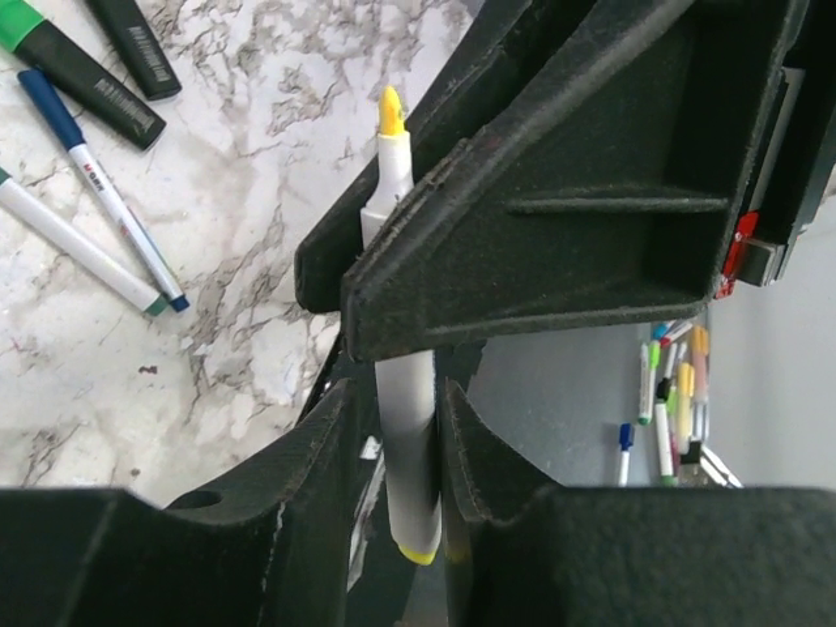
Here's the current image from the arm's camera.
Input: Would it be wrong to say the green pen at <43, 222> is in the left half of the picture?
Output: no
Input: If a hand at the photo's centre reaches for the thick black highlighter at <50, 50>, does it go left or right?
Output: left
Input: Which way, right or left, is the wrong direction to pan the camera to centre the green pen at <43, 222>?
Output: right
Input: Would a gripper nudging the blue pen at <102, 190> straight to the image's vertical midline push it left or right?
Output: right
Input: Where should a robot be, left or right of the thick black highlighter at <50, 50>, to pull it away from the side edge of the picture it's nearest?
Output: right
